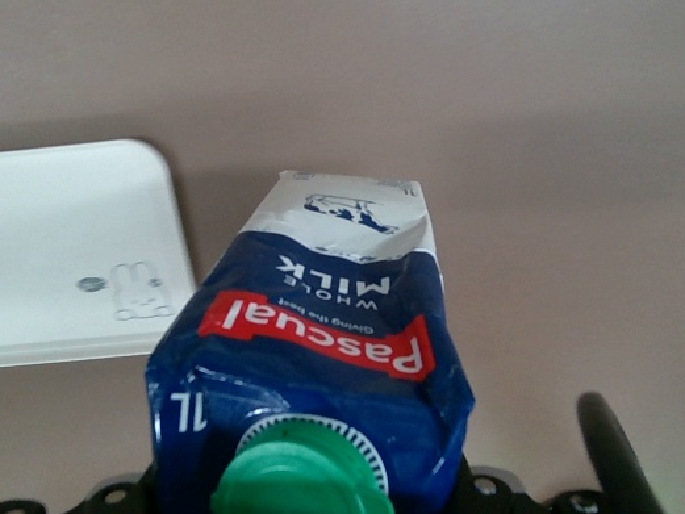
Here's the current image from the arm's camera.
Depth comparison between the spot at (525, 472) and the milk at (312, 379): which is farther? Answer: The spot at (525, 472) is the farther one.
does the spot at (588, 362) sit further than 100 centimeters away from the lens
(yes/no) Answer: no
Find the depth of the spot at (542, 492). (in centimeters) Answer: Roughly 63.2 centimeters.
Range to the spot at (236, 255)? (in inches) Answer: Close to 6.9 inches.
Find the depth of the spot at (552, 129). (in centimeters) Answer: Approximately 44.9 centimeters.
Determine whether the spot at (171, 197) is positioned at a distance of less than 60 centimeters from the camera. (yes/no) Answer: yes
